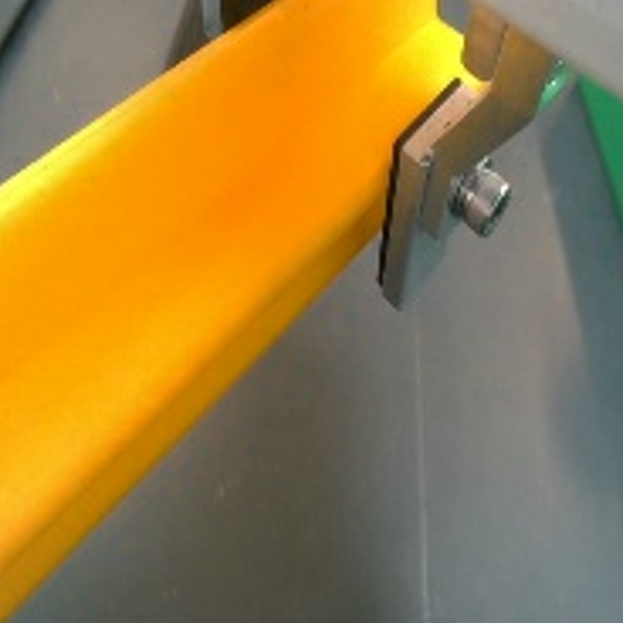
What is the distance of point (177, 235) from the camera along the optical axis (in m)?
0.120

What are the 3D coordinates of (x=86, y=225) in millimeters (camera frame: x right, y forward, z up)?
(-49, 113, 14)

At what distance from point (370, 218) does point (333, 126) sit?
0.069 ft

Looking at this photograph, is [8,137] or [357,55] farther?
[8,137]

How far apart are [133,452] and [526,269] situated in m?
0.202

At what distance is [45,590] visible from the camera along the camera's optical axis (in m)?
0.181

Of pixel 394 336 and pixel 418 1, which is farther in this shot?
pixel 394 336

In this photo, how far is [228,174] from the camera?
0.423 ft

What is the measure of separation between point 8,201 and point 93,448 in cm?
4.3

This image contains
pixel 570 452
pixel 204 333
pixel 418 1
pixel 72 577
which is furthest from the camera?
pixel 570 452

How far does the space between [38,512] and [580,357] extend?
21.6 centimetres

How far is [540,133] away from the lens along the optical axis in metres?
0.301

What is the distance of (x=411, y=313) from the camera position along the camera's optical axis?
9.46 inches

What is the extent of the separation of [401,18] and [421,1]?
1.1cm

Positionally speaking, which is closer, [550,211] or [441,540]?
[441,540]

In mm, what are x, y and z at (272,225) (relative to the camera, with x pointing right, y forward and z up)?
(-9, 128, 16)

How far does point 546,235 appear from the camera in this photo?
26.5 cm

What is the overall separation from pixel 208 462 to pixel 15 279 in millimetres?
112

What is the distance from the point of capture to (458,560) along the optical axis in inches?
7.54

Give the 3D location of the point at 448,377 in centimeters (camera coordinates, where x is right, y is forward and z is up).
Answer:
(5.8, 22.6, -2.1)

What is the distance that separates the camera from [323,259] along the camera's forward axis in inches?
5.41

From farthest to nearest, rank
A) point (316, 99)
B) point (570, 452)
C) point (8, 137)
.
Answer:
point (8, 137) > point (570, 452) > point (316, 99)

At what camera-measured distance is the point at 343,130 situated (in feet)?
0.463
